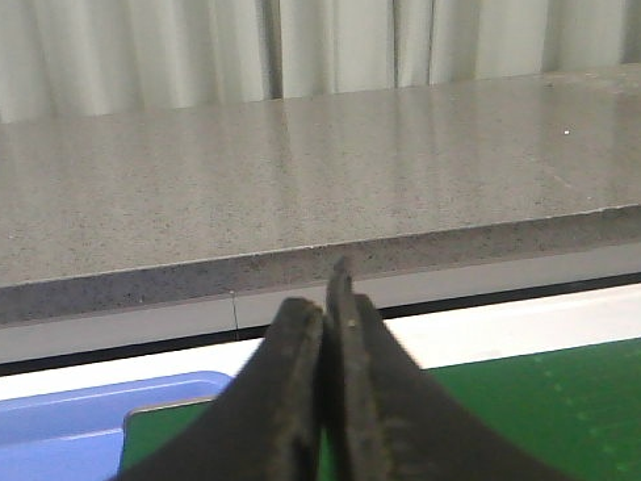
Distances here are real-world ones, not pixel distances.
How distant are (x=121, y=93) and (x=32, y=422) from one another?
721mm

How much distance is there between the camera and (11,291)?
59.2cm

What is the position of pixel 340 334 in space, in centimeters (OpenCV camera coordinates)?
(0.3, 1.5, 10.3)

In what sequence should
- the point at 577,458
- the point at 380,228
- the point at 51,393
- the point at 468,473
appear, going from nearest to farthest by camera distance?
1. the point at 468,473
2. the point at 577,458
3. the point at 51,393
4. the point at 380,228

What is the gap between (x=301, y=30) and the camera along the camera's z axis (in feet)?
3.674

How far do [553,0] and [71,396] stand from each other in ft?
3.423

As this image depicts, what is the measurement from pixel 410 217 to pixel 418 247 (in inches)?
1.64

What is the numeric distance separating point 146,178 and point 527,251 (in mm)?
478

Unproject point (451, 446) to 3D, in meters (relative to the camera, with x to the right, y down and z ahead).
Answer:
(0.014, 0.022, 0.071)

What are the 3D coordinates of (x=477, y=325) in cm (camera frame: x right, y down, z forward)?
(15.3, 8.2, 63.9)

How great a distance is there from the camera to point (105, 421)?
547mm

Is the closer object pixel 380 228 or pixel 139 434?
pixel 139 434

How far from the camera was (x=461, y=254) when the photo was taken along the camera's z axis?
2.083 feet

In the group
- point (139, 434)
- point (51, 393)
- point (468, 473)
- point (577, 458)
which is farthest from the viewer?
point (51, 393)

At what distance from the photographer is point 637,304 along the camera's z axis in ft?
2.124

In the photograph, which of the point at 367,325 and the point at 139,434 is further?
the point at 139,434

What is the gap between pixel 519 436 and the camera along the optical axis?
0.416m

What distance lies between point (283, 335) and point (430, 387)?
0.090ft

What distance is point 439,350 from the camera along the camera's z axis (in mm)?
611

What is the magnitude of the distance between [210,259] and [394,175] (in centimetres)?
26.8

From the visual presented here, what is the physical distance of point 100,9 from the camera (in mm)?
1041

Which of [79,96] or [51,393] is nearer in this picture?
[51,393]

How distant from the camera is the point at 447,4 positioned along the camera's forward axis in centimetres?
112.5
